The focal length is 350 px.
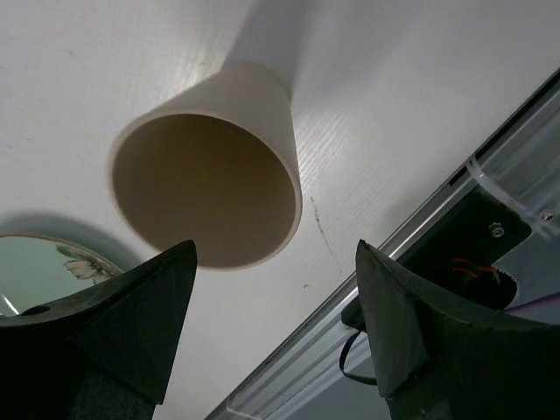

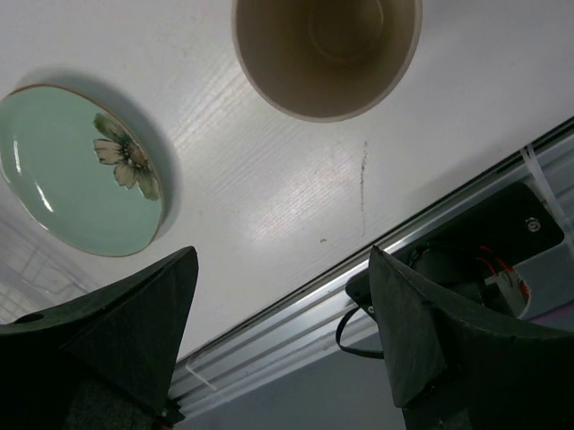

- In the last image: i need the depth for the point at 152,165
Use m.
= 0.346
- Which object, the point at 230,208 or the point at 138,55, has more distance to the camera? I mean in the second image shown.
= point at 230,208
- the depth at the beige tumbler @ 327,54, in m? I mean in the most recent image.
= 0.281
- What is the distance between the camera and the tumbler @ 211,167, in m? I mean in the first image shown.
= 0.230
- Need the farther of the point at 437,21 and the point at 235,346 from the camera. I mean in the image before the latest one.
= point at 235,346
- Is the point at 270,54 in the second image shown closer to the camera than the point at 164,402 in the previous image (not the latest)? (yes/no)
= yes
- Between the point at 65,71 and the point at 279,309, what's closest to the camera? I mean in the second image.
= point at 65,71
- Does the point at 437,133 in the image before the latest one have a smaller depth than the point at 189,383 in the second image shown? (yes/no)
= yes
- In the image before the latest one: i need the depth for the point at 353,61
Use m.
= 0.234
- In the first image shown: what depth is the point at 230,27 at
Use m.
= 0.228
